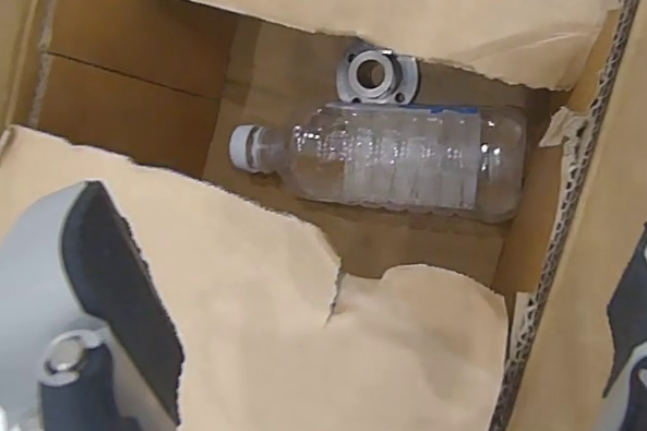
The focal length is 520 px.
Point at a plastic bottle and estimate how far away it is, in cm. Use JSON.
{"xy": [451, 160], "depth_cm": 31.6}
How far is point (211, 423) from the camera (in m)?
0.21
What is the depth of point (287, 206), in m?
0.36
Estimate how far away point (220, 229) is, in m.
0.20
